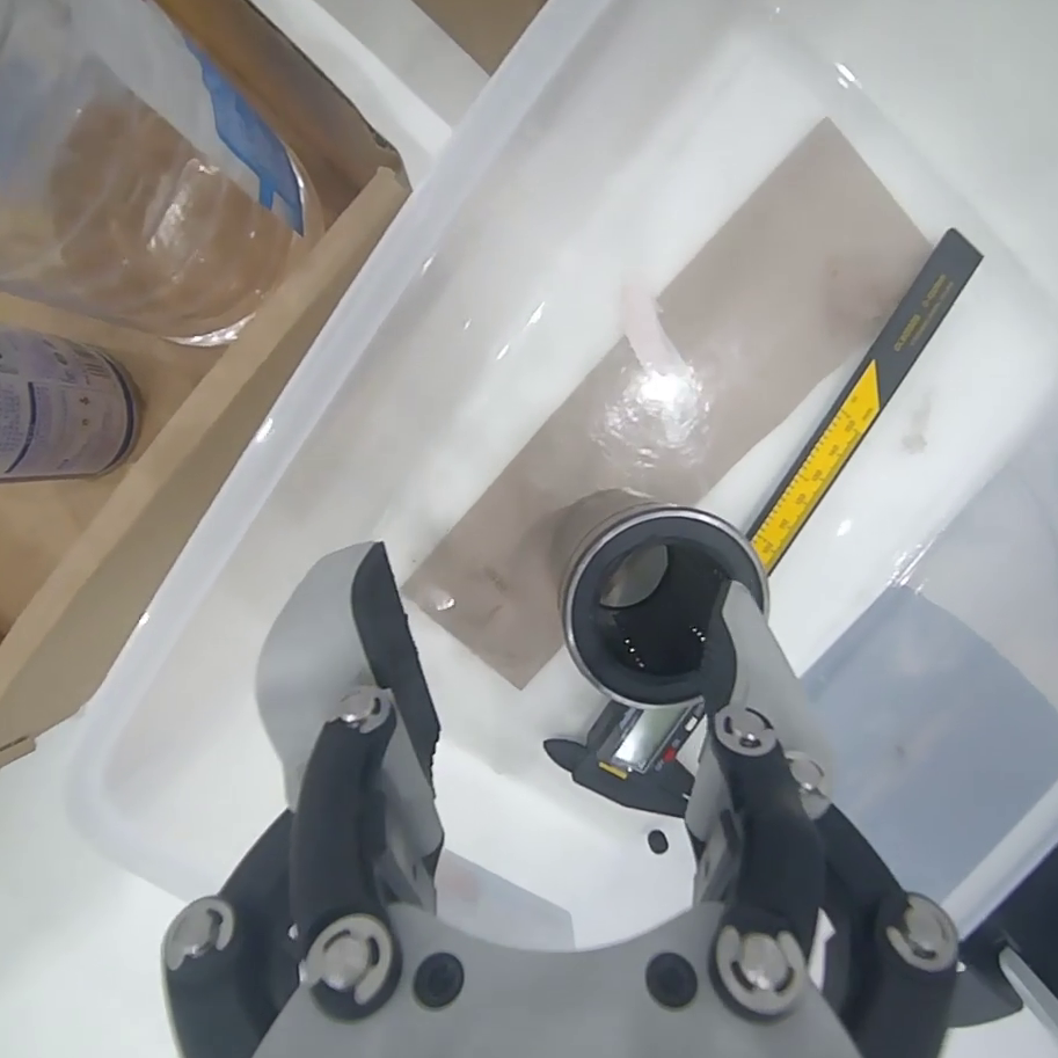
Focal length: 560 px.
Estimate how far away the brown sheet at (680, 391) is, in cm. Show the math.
True size ~ 21.4 cm
Edge pixels: (444, 626), (884, 189)
Size in the image = sqrt((884 - 444)**2 + (626 - 189)**2) = 620 px
Depth = focal length * true size / size in the image = 560 * 21.4 / 620 = 19.3 cm
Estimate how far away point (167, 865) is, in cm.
11.5
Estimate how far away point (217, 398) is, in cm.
12.0
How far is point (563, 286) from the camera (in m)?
0.18
